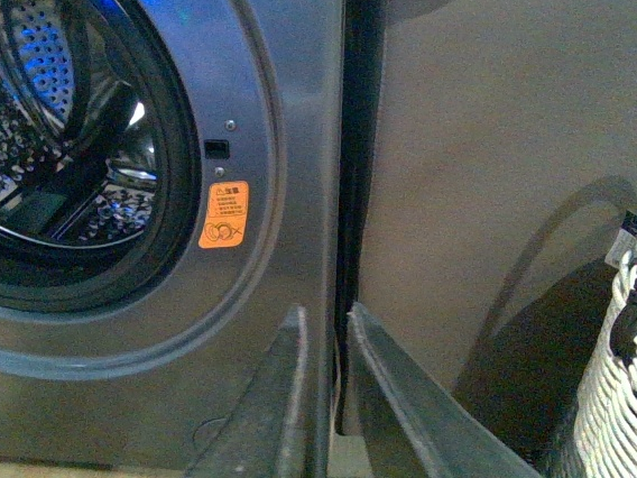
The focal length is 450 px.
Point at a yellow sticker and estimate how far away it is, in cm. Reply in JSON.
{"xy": [223, 217], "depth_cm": 35.3}
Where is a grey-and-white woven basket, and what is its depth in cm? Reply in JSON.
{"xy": [609, 388], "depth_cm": 28.2}
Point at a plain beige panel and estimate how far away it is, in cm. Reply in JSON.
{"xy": [480, 164], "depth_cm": 32.9}
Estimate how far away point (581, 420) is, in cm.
31.8
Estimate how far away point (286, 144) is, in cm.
31.6
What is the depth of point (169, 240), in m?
0.378
